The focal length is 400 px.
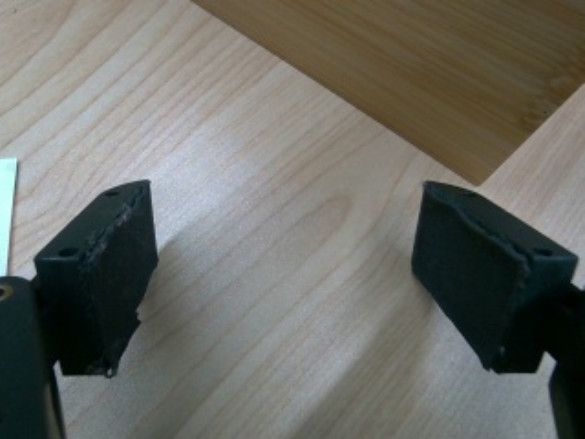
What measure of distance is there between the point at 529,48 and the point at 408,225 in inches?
1.90

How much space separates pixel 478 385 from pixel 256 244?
0.06m

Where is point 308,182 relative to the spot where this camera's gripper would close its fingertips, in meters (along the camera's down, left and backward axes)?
(-0.017, -0.004, -0.001)

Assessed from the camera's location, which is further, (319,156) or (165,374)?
(319,156)

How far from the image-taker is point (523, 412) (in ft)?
0.30

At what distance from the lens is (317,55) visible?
12.3 cm

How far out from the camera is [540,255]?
0.214ft

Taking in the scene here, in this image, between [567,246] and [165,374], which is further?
[567,246]

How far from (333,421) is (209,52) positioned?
0.385ft

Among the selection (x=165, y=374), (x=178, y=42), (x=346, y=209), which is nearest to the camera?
(x=165, y=374)

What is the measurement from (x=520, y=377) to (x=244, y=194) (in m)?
0.08

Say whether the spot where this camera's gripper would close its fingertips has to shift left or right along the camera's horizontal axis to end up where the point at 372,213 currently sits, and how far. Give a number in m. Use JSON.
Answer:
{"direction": "right", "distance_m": 0.021}

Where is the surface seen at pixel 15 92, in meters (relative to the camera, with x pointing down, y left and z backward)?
(-0.041, 0.089, -0.118)

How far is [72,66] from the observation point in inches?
4.92

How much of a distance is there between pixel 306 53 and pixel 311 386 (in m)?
0.10

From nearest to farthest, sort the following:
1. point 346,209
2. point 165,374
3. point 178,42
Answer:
point 165,374 < point 346,209 < point 178,42

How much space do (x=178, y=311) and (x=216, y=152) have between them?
0.156ft

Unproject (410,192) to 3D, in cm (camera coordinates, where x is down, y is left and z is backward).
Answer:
(-0.8, -3.3, -11.6)

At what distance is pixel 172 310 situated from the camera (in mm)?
95

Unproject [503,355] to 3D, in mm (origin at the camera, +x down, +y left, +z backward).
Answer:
(24, -36, -71)

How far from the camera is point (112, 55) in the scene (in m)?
0.13

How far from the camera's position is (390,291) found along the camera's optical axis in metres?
0.10

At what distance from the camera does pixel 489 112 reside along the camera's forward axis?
10.0cm

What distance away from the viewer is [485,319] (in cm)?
7.4

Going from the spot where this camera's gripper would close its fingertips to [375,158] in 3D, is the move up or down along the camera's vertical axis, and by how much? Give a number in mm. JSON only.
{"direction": "up", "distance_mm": 25}

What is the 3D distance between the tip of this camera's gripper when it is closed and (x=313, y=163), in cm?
2.4
